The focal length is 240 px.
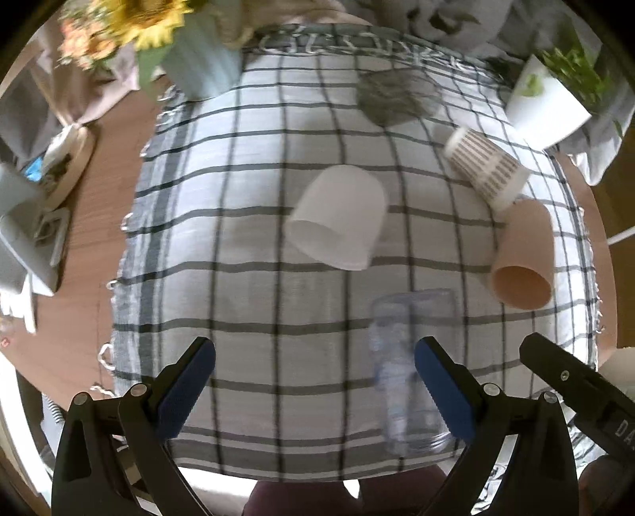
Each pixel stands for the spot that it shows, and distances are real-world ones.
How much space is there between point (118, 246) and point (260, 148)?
8.06 inches

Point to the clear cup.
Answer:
(409, 373)

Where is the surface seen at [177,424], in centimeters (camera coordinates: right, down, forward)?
(-4.8, 5.5, 6.3)

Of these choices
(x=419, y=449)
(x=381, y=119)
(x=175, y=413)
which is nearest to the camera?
(x=175, y=413)

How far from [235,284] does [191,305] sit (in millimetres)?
49

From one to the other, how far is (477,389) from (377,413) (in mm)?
149

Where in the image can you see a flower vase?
(199, 60)

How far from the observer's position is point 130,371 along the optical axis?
0.188 meters

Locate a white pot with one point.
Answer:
(544,103)

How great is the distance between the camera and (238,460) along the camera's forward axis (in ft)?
0.563

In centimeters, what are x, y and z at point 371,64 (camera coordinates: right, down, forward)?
(9.2, -33.4, 28.4)

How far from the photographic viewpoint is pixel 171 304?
20.4 cm

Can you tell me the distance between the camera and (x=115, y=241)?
223 mm

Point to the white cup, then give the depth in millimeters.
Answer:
(337, 218), 155 millimeters

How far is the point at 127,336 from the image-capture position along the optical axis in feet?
0.641

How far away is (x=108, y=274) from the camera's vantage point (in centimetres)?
21.4

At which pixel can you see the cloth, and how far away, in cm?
(254, 238), 21.8 cm

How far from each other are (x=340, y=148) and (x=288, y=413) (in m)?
0.268

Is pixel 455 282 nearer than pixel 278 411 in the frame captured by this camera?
No

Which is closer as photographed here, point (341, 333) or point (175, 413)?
point (175, 413)

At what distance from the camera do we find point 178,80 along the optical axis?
0.218m

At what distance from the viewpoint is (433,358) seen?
8.9cm
